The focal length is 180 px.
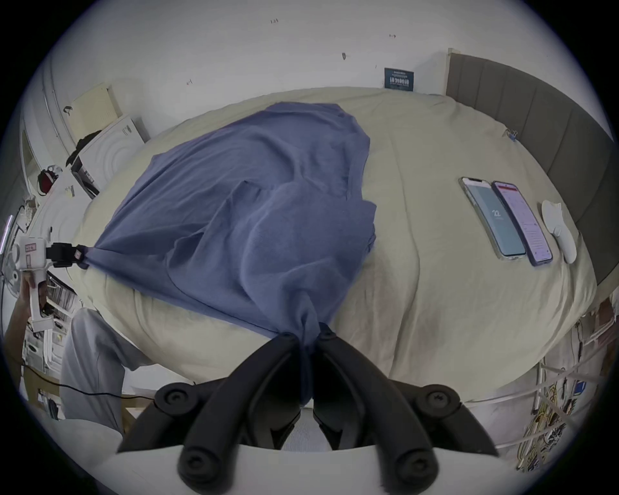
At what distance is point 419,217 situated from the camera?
186mm

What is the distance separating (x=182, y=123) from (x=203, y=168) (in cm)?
108.0

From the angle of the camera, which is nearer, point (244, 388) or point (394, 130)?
point (244, 388)

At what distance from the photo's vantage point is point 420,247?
0.167 meters

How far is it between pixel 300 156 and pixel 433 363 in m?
0.298

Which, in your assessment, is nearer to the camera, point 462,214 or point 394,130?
point 462,214

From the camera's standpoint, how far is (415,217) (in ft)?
0.616

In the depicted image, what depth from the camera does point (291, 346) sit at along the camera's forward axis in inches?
3.14

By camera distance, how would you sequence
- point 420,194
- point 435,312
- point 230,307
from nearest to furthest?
point 435,312 → point 230,307 → point 420,194

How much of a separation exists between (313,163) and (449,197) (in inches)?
7.84

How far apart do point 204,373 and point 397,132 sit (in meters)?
0.488

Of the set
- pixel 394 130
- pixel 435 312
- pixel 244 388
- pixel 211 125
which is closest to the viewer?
pixel 244 388

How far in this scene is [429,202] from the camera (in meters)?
0.197

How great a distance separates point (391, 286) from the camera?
0.156 metres

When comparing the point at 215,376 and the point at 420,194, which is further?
the point at 420,194

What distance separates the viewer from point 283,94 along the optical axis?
0.639 metres

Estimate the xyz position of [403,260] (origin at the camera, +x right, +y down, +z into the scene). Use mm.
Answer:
(92, 12, 165)

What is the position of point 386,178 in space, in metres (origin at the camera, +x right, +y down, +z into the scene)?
(0.105, -0.095, 0.225)

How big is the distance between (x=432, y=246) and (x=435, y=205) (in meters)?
0.065

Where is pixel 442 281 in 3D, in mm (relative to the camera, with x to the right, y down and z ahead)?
(130, 33, 147)

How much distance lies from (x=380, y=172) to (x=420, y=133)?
198mm

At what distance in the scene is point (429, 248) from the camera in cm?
16.6

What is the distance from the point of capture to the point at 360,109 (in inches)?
14.96
